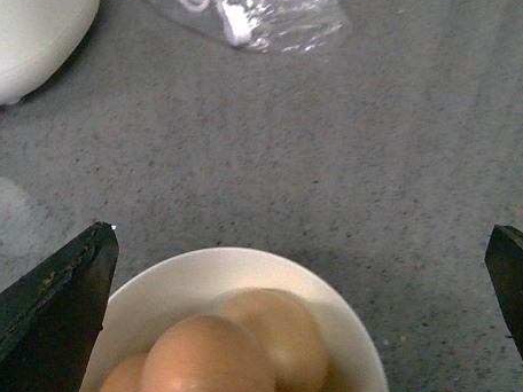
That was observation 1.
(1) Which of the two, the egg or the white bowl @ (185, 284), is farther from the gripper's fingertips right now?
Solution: white bowl
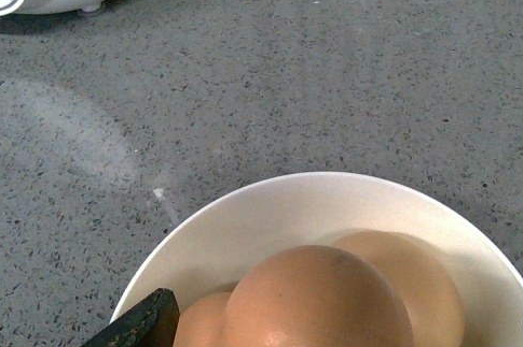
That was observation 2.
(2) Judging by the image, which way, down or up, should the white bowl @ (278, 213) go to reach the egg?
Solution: down
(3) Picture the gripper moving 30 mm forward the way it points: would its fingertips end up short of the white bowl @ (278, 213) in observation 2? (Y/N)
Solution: Y
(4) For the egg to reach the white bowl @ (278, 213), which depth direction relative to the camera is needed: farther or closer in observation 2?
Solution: farther
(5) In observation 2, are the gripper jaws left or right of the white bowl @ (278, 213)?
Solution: right
